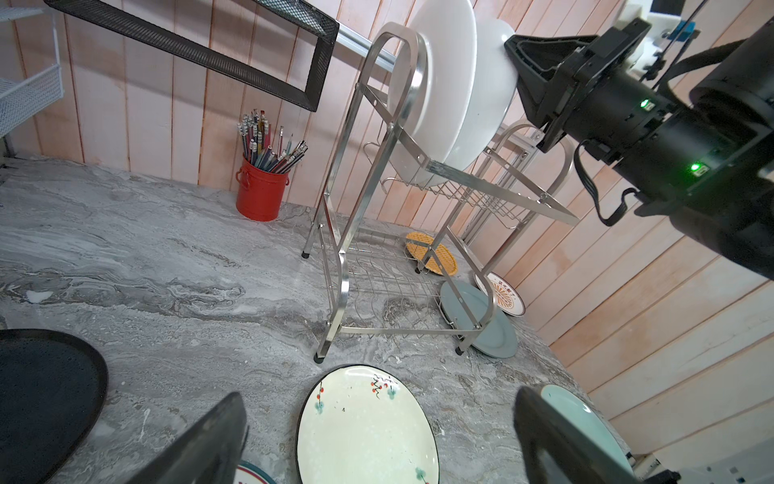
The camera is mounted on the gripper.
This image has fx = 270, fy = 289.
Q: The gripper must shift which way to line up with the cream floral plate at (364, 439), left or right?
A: left
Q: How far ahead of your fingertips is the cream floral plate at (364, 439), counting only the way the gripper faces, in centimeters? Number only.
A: 15.8
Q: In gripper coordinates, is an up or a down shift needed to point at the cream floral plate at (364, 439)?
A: down
